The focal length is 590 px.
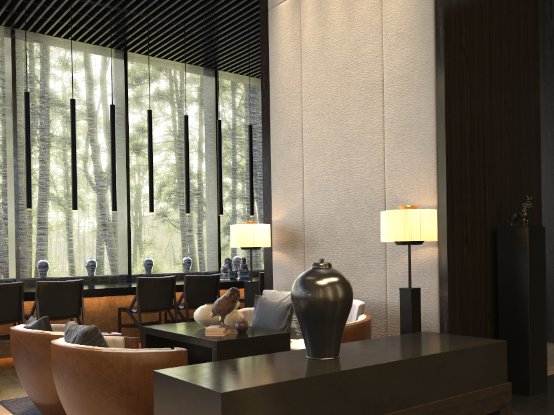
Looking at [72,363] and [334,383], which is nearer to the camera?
[334,383]

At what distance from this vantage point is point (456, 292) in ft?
13.5

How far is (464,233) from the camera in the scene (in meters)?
4.21

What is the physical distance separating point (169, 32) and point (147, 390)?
603 centimetres

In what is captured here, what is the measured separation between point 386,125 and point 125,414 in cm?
289

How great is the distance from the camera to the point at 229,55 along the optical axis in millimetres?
8850

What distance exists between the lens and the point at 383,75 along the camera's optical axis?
465 cm

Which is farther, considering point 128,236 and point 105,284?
point 128,236

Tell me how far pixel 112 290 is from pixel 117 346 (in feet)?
10.3

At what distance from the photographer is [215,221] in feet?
30.4

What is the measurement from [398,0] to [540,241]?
206cm

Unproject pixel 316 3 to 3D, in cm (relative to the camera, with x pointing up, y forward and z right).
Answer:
(177, 531, 34)

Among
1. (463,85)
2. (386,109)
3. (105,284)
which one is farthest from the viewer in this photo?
(105,284)

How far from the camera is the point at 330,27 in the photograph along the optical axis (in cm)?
514

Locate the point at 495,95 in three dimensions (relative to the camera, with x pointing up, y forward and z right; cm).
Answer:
(84, 454, 164)

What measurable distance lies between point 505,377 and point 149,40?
257 inches

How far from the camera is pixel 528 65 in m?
4.86

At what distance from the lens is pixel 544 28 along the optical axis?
22.4 ft

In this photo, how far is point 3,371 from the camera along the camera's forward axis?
17.5 ft

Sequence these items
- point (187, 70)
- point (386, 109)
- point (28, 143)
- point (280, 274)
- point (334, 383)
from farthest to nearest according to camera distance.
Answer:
1. point (187, 70)
2. point (28, 143)
3. point (280, 274)
4. point (386, 109)
5. point (334, 383)

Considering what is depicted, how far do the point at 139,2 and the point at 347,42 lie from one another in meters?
3.10

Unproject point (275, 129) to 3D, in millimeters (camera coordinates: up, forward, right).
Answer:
(738, 5690, -11)

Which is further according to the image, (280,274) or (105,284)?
(105,284)
